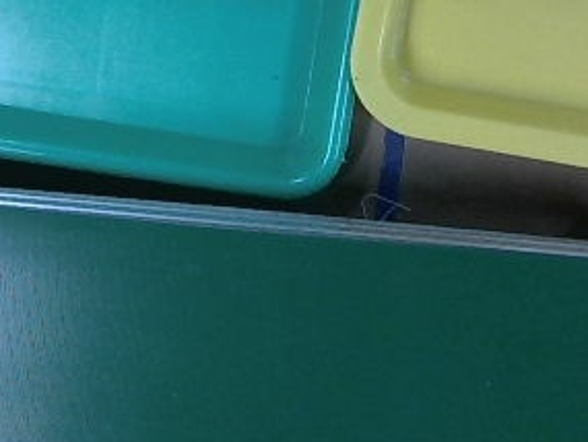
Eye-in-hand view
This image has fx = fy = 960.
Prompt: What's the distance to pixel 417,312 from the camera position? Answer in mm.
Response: 427

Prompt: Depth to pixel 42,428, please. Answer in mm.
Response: 439

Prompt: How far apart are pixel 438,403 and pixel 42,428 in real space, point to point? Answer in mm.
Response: 177

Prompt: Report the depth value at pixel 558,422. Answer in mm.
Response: 440

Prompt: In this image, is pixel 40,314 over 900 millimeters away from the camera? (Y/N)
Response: N

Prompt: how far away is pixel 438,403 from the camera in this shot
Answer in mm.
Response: 438

